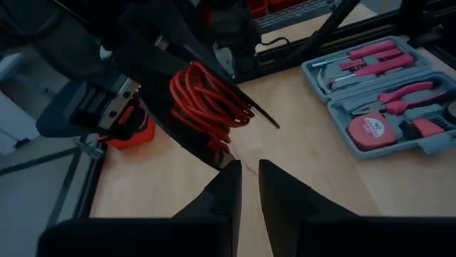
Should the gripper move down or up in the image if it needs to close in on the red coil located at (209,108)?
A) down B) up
B
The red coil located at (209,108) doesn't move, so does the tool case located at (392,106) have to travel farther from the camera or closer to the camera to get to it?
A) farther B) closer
B
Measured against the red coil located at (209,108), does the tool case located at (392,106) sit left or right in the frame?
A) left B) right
B
